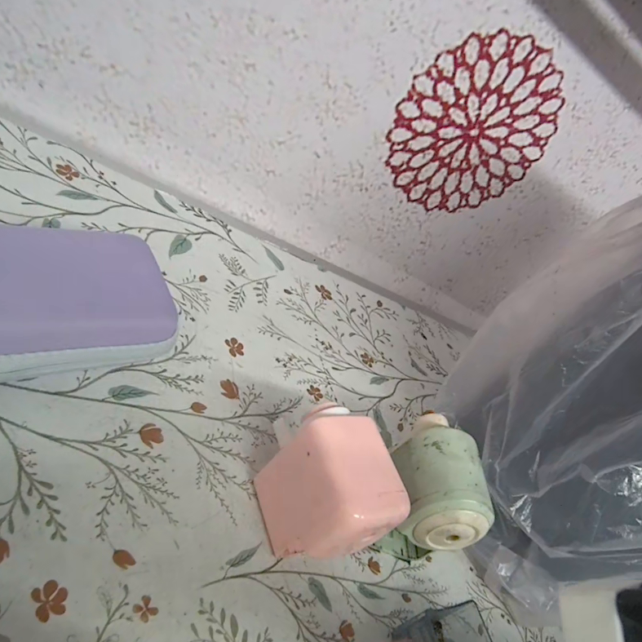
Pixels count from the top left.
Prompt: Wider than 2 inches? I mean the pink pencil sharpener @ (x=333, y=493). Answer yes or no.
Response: yes

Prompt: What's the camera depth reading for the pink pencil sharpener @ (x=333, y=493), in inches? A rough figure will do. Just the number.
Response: 12

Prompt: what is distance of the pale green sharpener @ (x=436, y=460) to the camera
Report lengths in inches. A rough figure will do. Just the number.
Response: 14

